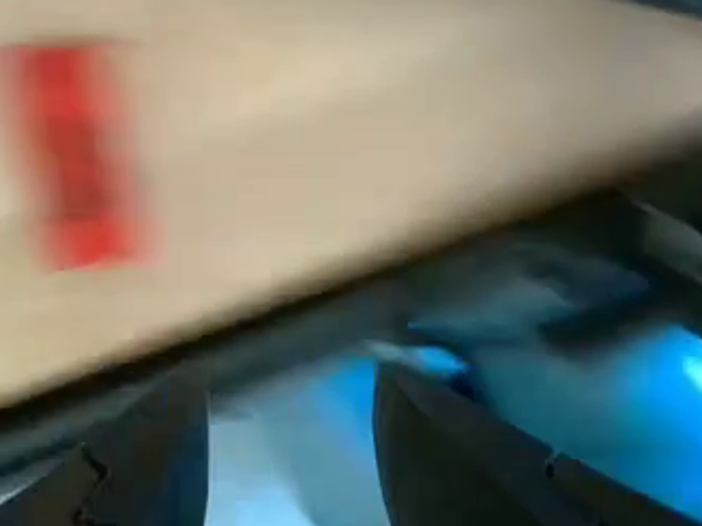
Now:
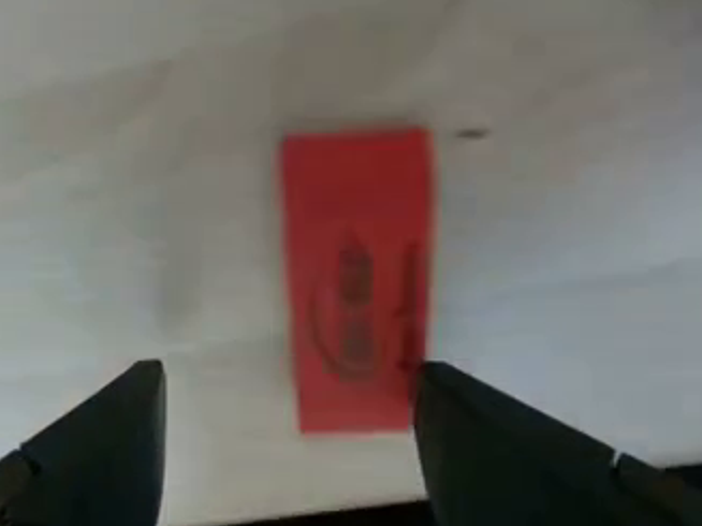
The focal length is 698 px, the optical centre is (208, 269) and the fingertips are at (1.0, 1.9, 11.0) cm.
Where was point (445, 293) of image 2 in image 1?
[148, 149]
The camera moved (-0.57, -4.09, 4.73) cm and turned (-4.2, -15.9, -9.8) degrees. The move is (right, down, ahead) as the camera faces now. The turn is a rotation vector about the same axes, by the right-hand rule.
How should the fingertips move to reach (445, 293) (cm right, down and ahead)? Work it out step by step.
Match in image 1: (148, 149)
Lens distortion: small
Corrected for the turn = (148, 149) rotated by (4.2, 15.9, 9.8) degrees = (370, 101)
Shift in y = 101 - 293 = -192 px
Pixels from centre = 101 - 269 = -168 px
Depth = (focal length · move down - pixels from centre · move ahead) / shift = (698 · (-4.09) - (-168) · 4.73) / (-192) = (-2854.82 - (-794.64)) / (-192) = -2060.18 / (-192) = 10.7 cm
Right of the camera = (x - centre x) · depth / focal length = (445 - 208) · 10.7 / 698 = 3.6 cm
Down from the camera = (y - centre y) · depth / focal length = (293 - 269) · 10.7 / 698 = 0.4 cm
From the fingertips = (right, down, depth) - fingertips = (3.6, 0.4, 10.7) - (1.0, 1.9, 11.0) = (2.6, -1.5, -0.3) cm
Would the fingertips close on that exact spot? maybe
